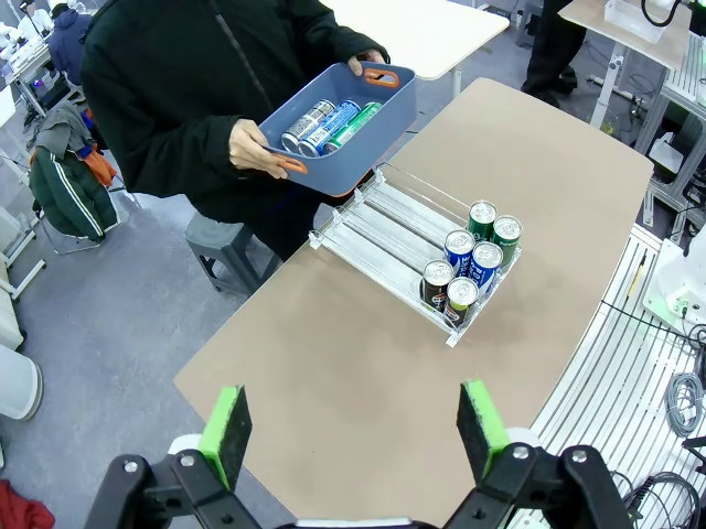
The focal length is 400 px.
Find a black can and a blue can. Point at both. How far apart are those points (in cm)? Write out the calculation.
Black can: pixel (437, 276), depth ≈ 65.2 cm
Blue can: pixel (459, 245), depth ≈ 65.7 cm
Difference in the image plane ≈ 6.5 cm
Depth difference = 65.7 − 65.2 = 0.5 cm
Total distance = √(difference in the image plane² + depth difference²) = √(6.5² + 0.5²) = 6.5 cm
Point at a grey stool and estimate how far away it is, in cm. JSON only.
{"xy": [214, 241], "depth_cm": 151.6}
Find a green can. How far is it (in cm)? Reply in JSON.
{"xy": [505, 226], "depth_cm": 66.1}
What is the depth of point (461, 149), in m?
0.949
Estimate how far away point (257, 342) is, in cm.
77.3
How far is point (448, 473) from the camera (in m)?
0.604
